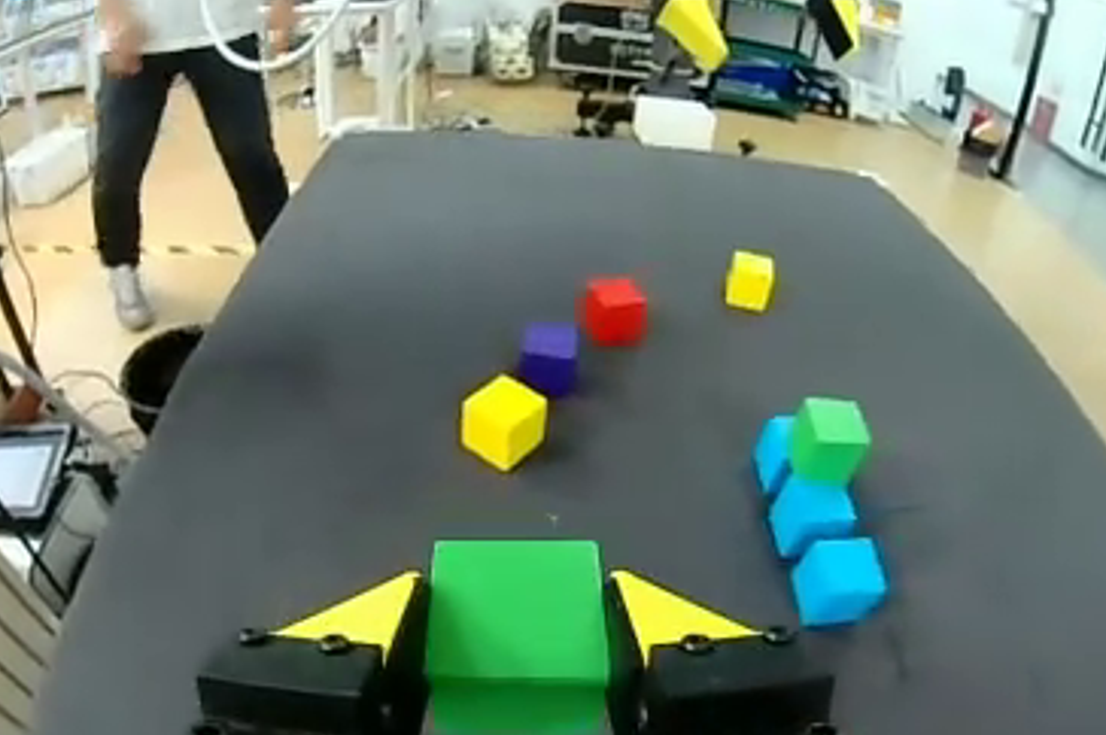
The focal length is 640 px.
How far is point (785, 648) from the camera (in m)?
0.071
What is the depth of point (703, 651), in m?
0.074
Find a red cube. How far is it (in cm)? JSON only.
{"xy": [612, 308], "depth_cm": 39.8}
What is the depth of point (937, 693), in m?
0.222
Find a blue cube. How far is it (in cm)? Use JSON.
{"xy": [840, 584], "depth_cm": 24.1}
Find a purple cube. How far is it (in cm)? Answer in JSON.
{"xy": [551, 347], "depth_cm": 35.5}
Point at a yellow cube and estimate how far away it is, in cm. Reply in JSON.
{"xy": [502, 417], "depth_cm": 30.8}
